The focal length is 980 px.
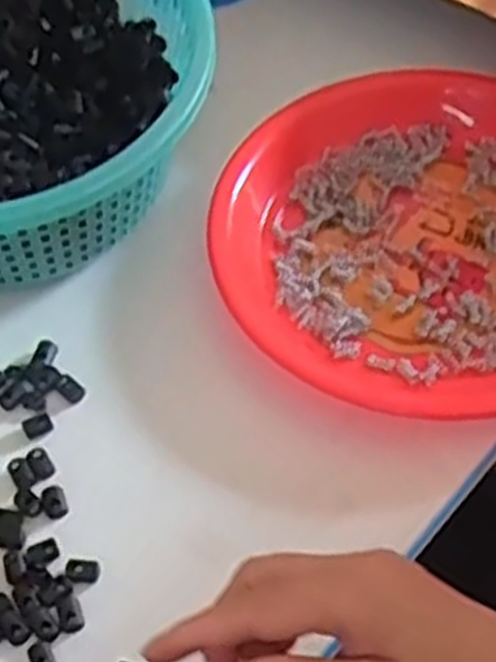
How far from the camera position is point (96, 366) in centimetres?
51.1

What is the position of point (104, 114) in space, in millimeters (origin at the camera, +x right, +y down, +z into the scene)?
(-84, -123, 589)

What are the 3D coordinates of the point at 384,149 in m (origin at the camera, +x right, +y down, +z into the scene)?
(0.079, -0.103, 0.594)

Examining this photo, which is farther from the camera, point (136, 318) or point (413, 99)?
point (413, 99)

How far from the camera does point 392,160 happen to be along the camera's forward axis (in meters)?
0.590

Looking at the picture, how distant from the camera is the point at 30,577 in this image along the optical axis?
1.451 ft

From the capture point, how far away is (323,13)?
0.710 metres

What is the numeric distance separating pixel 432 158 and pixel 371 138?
38 mm

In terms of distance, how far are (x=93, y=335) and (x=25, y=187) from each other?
0.273ft

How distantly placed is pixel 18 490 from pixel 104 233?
0.149m

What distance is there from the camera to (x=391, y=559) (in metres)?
0.343

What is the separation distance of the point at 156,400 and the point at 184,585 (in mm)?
99

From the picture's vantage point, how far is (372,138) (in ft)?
1.961

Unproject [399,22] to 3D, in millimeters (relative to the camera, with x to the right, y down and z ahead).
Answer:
(100, -202, 696)

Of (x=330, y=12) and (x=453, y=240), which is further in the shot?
(x=330, y=12)

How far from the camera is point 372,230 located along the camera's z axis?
0.555 metres

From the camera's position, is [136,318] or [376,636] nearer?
[376,636]

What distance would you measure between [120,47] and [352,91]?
0.139m

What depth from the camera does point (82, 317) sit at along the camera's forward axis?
532 millimetres

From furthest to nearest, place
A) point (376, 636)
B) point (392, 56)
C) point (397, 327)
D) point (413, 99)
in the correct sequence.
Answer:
point (392, 56)
point (413, 99)
point (397, 327)
point (376, 636)

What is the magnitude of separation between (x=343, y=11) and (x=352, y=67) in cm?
5.1

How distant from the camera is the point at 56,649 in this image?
422 millimetres

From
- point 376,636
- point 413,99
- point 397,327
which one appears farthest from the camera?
point 413,99
